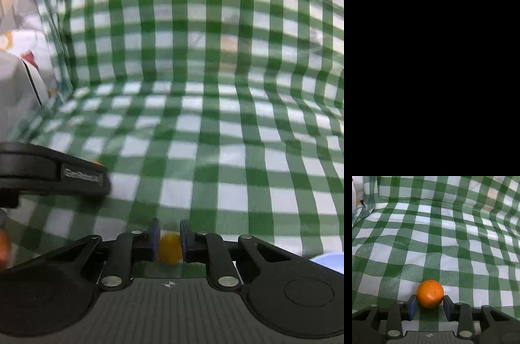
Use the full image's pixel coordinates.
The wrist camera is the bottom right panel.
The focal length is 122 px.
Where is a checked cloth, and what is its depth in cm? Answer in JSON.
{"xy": [450, 244], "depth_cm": 24.6}
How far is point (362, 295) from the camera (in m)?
0.155
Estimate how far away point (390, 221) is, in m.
0.256
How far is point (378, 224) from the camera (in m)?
0.246
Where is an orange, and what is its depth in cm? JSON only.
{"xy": [430, 296], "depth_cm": 14.2}
